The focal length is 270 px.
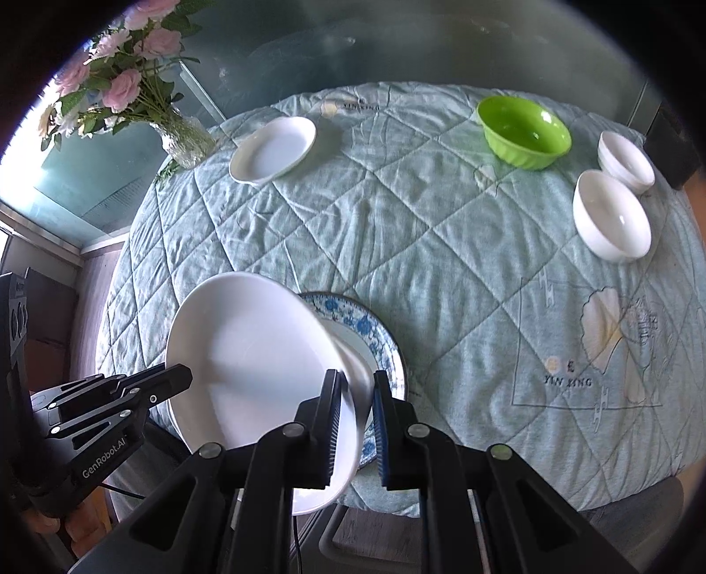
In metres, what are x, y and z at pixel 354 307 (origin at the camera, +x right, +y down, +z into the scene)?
(-0.001, 0.002, 0.249)

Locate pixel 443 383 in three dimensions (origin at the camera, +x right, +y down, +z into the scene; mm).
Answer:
(78, 69, 224)

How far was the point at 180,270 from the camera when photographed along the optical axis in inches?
13.54

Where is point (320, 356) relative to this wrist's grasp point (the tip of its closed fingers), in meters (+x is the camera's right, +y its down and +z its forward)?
(-0.018, -0.012, 0.001)

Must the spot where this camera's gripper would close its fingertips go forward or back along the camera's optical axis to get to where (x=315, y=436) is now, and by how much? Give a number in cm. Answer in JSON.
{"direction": "back", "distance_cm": 5.2}

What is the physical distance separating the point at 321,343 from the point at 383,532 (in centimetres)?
80.9

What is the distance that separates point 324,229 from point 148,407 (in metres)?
0.250

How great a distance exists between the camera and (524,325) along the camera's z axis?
0.217 m

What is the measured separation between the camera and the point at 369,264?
10.73 inches

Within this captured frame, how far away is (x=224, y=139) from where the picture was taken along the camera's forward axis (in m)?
0.426

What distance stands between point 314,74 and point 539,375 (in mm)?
702

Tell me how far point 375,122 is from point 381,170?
0.108 meters

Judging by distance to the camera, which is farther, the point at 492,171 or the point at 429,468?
the point at 492,171

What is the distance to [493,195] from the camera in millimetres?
261

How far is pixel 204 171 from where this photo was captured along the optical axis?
408 millimetres

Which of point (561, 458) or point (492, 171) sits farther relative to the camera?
point (492, 171)

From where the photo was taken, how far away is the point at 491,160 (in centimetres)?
27.4

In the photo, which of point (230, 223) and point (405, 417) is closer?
point (405, 417)

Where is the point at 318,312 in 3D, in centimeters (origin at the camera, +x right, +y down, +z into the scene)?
(-3.6, 0.7, 26.4)

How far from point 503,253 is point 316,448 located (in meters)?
0.251

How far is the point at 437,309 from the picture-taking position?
24.3 centimetres

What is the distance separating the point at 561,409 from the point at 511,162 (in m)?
0.279

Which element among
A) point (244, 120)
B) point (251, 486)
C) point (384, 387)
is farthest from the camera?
point (244, 120)

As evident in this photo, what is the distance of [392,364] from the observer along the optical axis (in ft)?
0.748

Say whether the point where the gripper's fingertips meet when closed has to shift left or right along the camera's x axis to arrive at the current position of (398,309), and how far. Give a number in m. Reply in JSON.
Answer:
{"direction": "right", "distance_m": 0.040}

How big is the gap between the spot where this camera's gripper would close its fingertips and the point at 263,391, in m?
0.059

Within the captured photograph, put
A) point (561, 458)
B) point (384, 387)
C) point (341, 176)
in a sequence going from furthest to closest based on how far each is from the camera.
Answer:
point (341, 176)
point (561, 458)
point (384, 387)
